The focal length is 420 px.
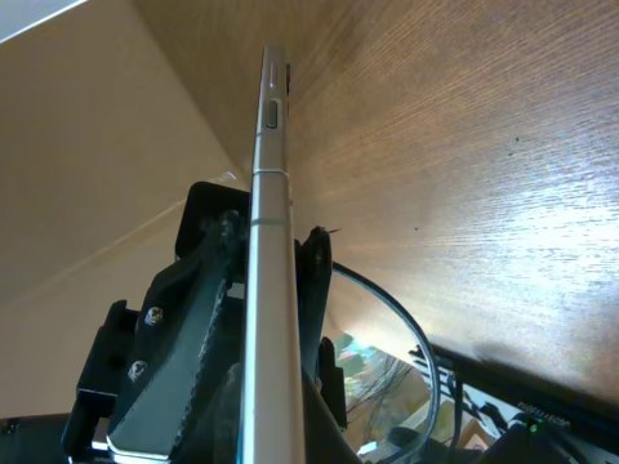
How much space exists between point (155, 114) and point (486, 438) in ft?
2.394

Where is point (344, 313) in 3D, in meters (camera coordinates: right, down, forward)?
(0.061, 0.146, 0.753)

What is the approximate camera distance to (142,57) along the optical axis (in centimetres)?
77.4

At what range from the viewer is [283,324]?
0.237ft

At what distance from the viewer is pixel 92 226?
74.5cm

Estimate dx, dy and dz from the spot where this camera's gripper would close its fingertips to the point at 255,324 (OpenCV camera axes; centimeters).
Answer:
(-0.1, -1.9, -2.3)

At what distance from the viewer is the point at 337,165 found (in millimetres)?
440

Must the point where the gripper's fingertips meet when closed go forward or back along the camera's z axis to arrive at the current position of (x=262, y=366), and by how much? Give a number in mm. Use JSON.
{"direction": "back", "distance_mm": 28}

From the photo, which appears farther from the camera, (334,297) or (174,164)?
(174,164)

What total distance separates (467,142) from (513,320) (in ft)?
0.517

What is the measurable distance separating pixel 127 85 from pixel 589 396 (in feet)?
2.664

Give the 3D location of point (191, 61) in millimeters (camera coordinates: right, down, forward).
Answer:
(-187, -269, 644)

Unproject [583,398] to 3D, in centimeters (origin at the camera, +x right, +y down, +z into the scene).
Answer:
(20.5, 12.6, 33.0)

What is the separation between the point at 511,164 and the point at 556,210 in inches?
1.41

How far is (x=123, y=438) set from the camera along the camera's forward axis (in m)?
0.122

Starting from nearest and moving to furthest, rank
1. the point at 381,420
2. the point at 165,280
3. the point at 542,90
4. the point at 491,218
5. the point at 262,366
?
the point at 262,366 → the point at 165,280 → the point at 542,90 → the point at 491,218 → the point at 381,420

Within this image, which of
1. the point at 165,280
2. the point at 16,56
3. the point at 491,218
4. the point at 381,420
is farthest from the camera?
the point at 381,420

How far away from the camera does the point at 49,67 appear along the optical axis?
725mm

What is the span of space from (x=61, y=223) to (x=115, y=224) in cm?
9.4

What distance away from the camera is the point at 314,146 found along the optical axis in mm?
456

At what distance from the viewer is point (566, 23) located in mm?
186

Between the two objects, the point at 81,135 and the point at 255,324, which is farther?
the point at 81,135

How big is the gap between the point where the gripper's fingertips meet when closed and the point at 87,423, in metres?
0.096

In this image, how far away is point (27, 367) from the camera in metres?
0.711

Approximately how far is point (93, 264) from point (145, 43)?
1.422 feet

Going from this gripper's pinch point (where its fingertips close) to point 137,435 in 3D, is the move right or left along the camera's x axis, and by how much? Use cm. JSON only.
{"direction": "left", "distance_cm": 4.4}

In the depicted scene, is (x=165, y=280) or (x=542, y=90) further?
(x=542, y=90)
